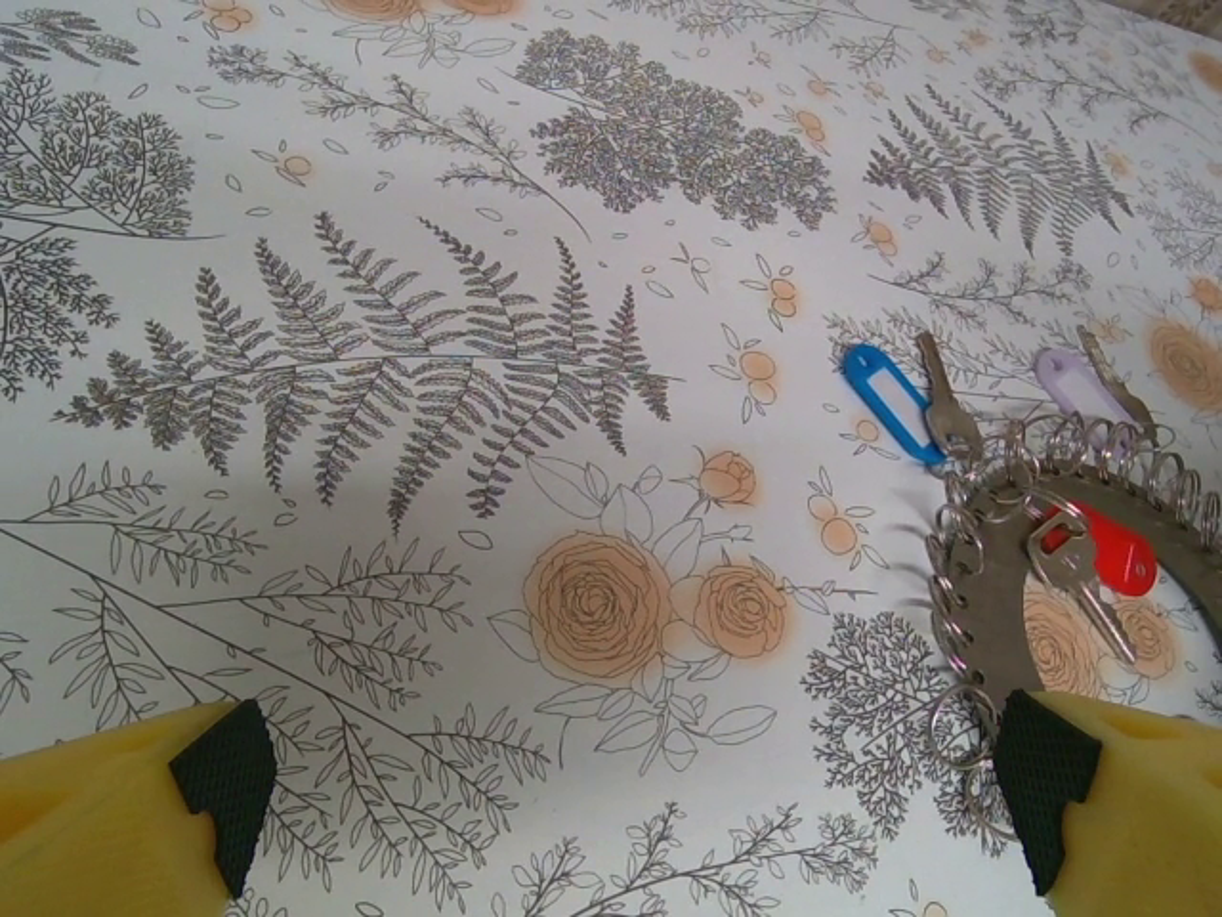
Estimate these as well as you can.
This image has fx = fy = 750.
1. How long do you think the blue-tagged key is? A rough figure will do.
Approx. 50 millimetres
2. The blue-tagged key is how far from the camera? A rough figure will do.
Approx. 257 millimetres
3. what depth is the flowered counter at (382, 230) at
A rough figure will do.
Approx. 225 millimetres
